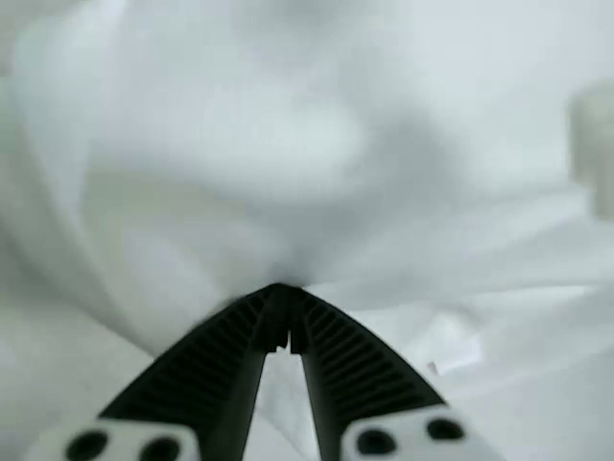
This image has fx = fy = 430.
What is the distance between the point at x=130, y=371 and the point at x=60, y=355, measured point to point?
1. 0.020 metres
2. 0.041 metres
1
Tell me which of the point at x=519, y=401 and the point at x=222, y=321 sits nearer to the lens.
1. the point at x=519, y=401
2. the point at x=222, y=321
2
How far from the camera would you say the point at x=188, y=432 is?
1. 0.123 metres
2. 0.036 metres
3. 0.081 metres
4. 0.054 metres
3
